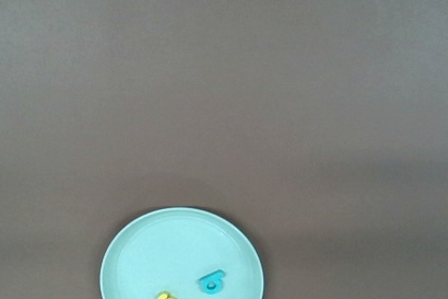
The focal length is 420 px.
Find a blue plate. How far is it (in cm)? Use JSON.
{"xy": [181, 273], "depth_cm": 52.9}
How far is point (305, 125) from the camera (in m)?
0.474
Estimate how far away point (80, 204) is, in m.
0.511
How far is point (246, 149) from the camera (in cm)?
48.4
